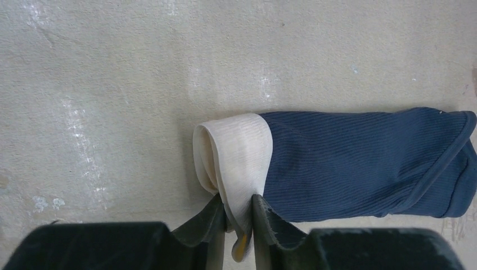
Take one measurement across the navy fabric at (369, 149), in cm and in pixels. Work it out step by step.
True size ~ 7.7 cm
Endpoints: (368, 113), (371, 215)
Size in pixels = sqrt((371 - 368)**2 + (215 - 113)**2) = 102 px
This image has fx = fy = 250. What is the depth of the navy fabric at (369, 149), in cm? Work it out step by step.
Depth = focal length * true size / size in pixels = 250 * 7.7 / 102 = 18.9 cm
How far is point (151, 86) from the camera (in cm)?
13.1
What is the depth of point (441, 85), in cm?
19.8
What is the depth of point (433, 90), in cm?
19.7
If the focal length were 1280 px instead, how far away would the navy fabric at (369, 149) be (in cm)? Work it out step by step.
Depth = focal length * true size / size in pixels = 1280 * 7.7 / 102 = 96.6 cm
